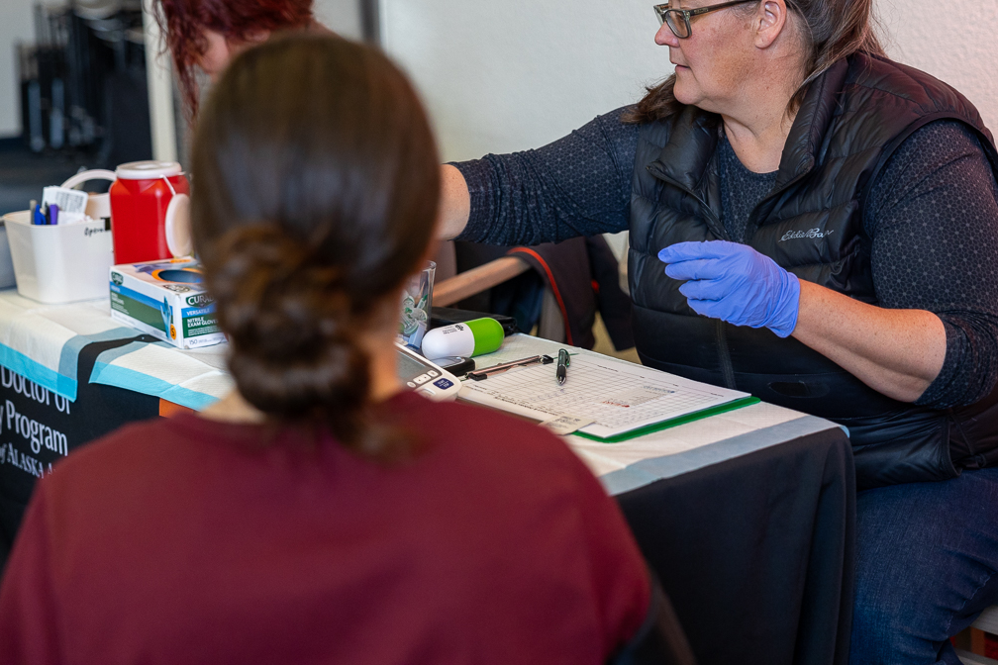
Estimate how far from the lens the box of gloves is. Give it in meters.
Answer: about 1.65 meters
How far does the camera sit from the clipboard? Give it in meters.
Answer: about 1.50 meters
